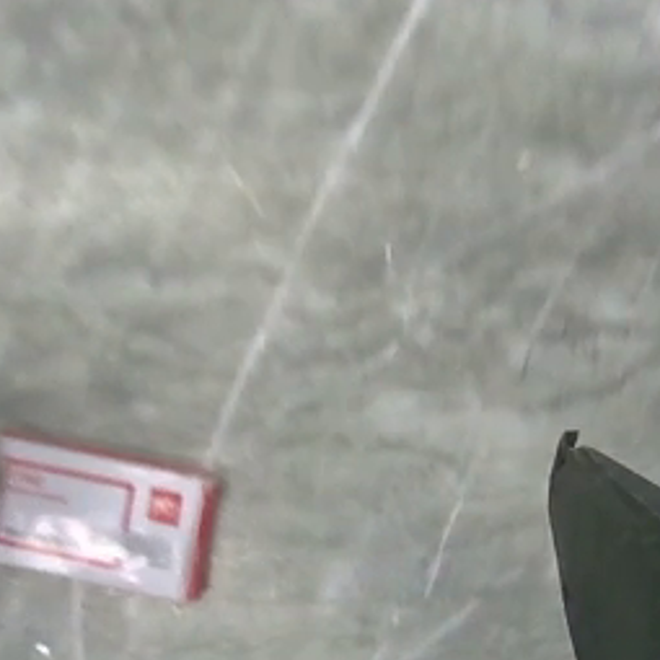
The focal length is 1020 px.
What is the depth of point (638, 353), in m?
0.296
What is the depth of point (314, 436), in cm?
31.0
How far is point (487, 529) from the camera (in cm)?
30.3
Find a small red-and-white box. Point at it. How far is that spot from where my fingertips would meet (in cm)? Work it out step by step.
Where the fingertips would meet: at (257, 471), depth ~ 14.9 cm
Small red-and-white box: at (81, 511), depth ~ 32.1 cm
Ahead = object depth - fingertip depth = 32.1 - 14.9 = 17.2 cm
Right of the fingertips ~ -6.2 cm
Down from the fingertips ~ 3.4 cm
Straight-line distance = sqrt(ahead**2 + right**2 + down**2) = sqrt(17.2**2 + (-6.2)**2 + 3.4**2) = 18.6 cm
